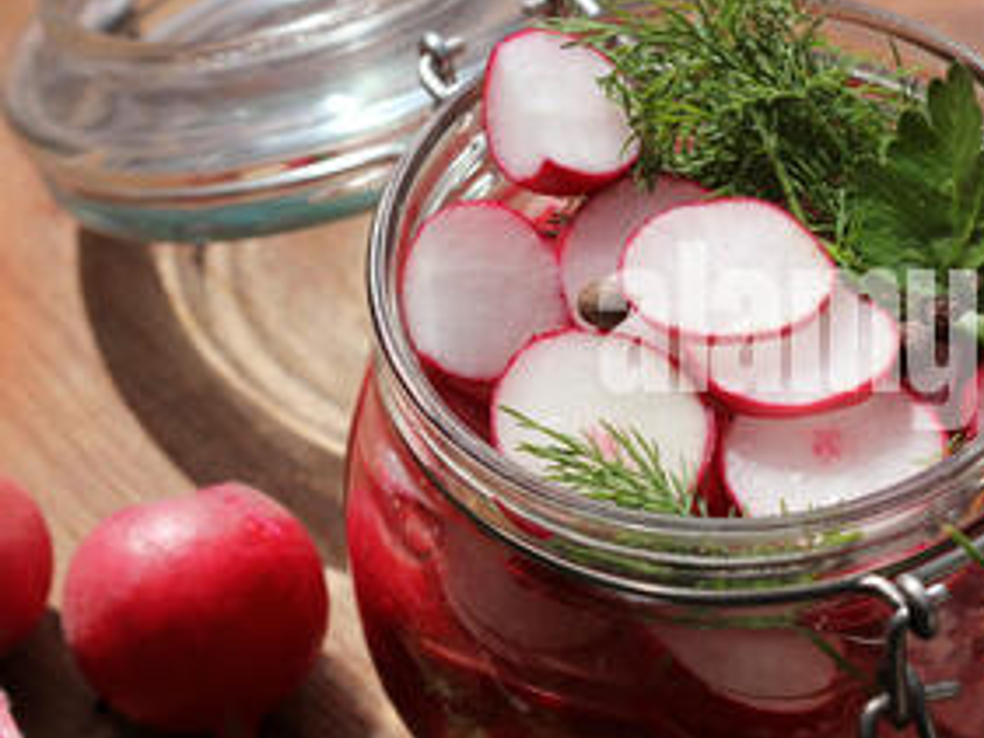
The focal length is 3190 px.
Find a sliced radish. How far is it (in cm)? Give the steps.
Position in the image: (604, 400)
Opposite edges: (499, 382), (712, 421)
Apparent size = √((712 - 499)² + (421 - 382)²) = 217 px
Physical size ≈ 2.9 cm
Distance from the camera = focal length · physical size / apparent size = 3190 · 2.9 / 217 = 42.6 cm
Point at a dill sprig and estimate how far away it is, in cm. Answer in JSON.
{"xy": [747, 75], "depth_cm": 44.2}
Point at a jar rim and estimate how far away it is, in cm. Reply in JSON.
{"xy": [740, 529], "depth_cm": 39.9}
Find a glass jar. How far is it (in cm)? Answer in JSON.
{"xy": [733, 599], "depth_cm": 40.9}
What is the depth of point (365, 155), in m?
0.540
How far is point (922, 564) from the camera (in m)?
0.412
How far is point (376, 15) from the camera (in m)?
0.548
